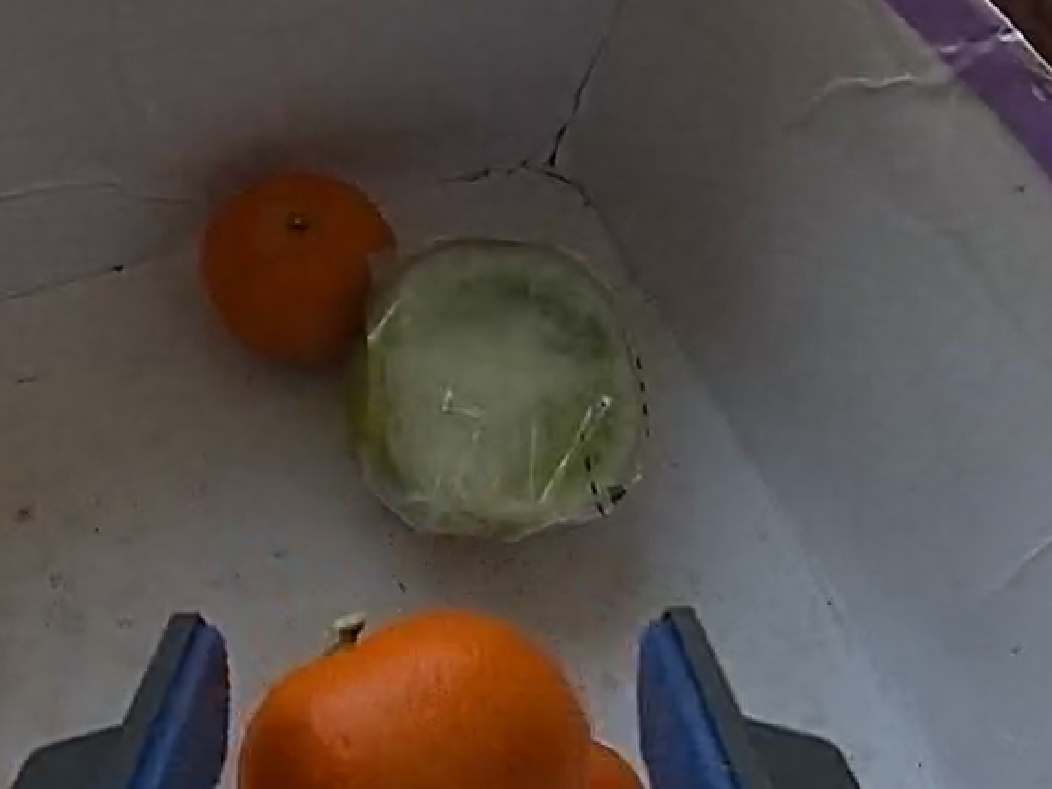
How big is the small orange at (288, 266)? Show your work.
True size ≈ 3.9 cm
Opposite edges: (257, 351), (322, 175)
Size in the image = √((322 - 257)² + (351 - 175)²) = 188 px
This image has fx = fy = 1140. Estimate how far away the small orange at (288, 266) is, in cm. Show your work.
Depth = focal length · true size / size in the image = 1140 · 3.9 / 188 = 23.6 cm
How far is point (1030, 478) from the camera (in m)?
0.190
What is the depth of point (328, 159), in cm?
25.6
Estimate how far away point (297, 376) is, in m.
0.245
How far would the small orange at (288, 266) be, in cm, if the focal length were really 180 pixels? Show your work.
Depth = focal length · true size / size in the image = 180 · 3.9 / 188 = 3.7 cm
